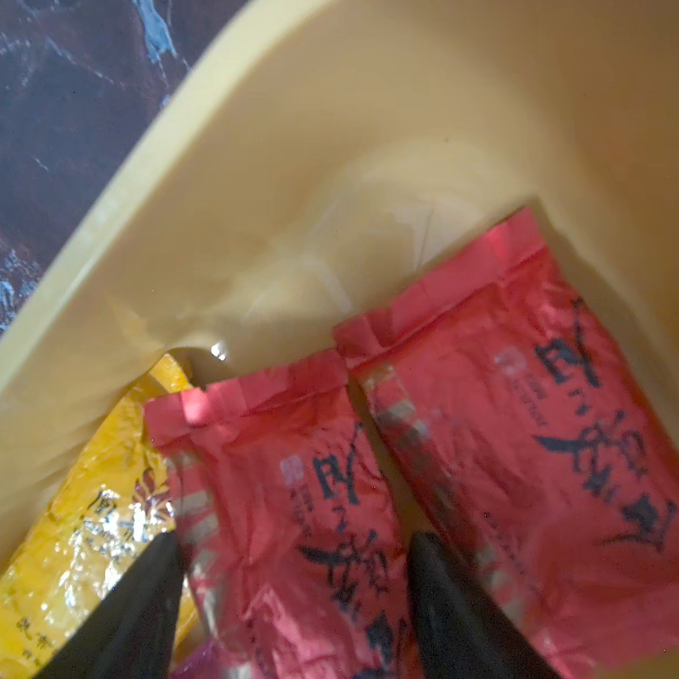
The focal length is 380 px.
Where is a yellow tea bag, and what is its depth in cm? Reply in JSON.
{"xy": [108, 512], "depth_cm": 11.0}
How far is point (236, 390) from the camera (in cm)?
9.6
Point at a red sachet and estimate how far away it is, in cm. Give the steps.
Pixel: (527, 439)
Endpoints: (437, 528), (649, 408)
Size in pixels = √((649 - 437)² + (528 - 408)²) = 244 px
Actual size ≈ 5.0 cm
Depth = focal length · actual size / size in pixels = 380 · 5.0 / 244 = 7.8 cm
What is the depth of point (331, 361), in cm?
9.8
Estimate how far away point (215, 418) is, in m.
0.096
